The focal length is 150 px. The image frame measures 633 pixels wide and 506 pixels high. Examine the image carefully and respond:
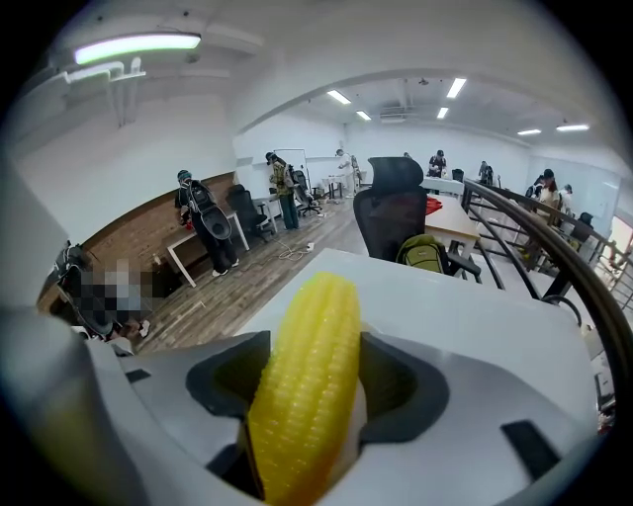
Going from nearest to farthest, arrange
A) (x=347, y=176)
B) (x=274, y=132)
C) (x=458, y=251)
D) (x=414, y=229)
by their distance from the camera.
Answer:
(x=414, y=229) → (x=458, y=251) → (x=274, y=132) → (x=347, y=176)

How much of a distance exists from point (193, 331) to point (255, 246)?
5.558 ft

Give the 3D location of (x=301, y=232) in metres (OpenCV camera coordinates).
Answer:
(-0.322, -0.493, 2.806)

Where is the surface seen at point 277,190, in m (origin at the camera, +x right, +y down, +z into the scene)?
(-0.796, -1.340, 2.727)

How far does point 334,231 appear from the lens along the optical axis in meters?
2.629

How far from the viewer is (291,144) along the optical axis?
3.275m

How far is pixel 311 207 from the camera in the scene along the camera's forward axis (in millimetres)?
3754

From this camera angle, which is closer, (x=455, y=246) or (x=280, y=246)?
(x=455, y=246)

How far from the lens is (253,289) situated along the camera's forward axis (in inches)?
66.36

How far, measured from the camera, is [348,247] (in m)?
2.145

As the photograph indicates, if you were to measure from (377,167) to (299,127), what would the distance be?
4239 millimetres

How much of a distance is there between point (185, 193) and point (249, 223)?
128.3 cm

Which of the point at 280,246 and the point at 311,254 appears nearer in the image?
the point at 311,254

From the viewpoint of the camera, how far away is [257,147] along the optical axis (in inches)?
102.48

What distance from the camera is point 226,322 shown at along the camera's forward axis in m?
1.314

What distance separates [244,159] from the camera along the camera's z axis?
249.7 cm

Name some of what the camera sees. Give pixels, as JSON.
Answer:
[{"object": "corn cob", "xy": [305, 390]}]

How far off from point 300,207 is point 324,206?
0.775 meters
